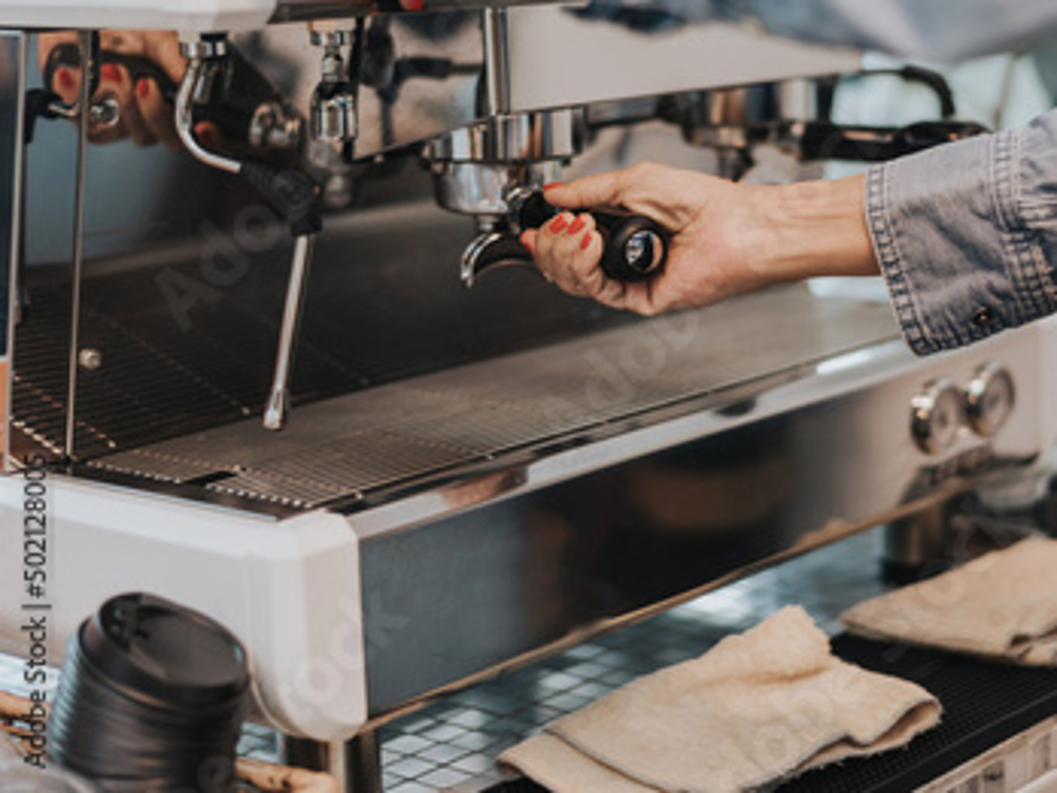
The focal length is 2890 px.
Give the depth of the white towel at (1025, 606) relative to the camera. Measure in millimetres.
1778 mm
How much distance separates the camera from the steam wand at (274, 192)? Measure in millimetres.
1521 mm
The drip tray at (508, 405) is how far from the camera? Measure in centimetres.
171.1 cm
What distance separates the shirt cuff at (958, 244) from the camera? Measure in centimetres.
160.7 cm
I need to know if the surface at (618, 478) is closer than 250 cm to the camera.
Yes
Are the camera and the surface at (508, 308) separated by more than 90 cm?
Yes
